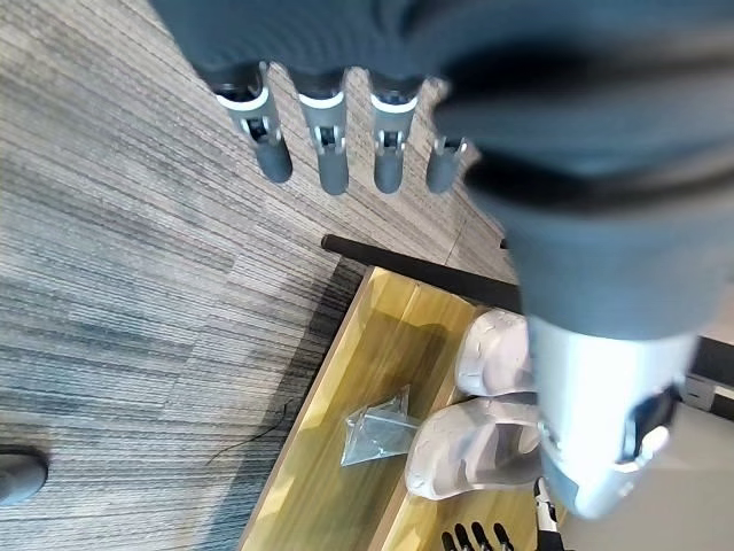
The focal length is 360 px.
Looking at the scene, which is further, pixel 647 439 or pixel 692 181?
pixel 647 439

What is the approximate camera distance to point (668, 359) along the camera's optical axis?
96 millimetres

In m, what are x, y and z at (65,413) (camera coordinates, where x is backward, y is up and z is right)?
(-0.406, -0.132, -0.345)

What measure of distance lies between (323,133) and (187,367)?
17.22 inches

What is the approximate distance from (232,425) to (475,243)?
60.2 cm

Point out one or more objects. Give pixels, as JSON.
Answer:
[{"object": "clear plastic bag", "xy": [376, 424]}]

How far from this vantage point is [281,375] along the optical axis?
56.8 centimetres

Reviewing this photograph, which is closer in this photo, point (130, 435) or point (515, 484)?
point (515, 484)

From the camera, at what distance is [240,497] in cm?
57.9

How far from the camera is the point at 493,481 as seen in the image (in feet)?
1.20

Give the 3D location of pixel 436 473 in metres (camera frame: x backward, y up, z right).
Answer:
(-0.313, -0.153, 0.055)

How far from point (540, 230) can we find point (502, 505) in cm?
48.3

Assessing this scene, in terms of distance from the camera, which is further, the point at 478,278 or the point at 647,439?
the point at 478,278

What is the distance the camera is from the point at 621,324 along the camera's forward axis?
0.278 feet

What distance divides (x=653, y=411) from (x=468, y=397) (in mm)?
228

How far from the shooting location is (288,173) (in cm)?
15.9

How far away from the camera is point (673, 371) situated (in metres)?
0.10

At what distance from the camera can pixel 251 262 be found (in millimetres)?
493
